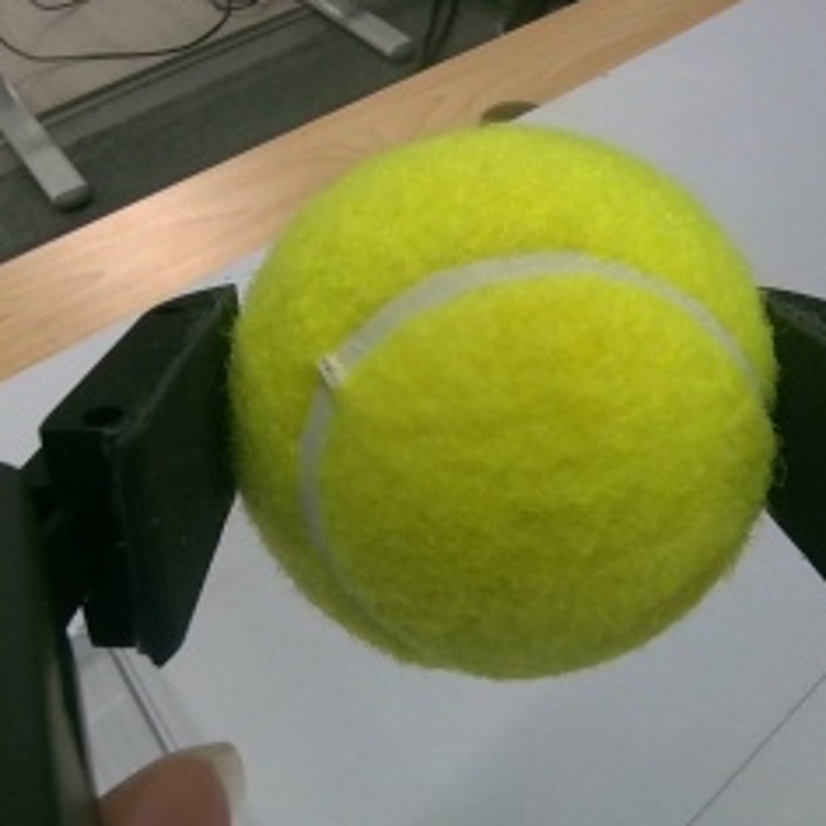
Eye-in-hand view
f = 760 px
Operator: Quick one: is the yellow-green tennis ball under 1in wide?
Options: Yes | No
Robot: No
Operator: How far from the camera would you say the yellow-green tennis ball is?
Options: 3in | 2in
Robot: 3in
